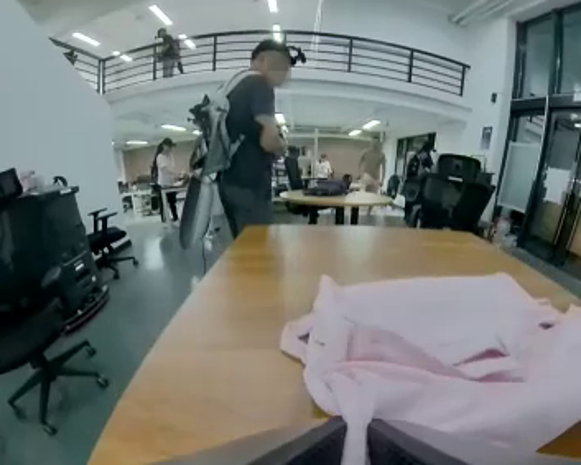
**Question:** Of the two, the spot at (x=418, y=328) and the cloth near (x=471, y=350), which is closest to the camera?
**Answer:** The cloth near (x=471, y=350).

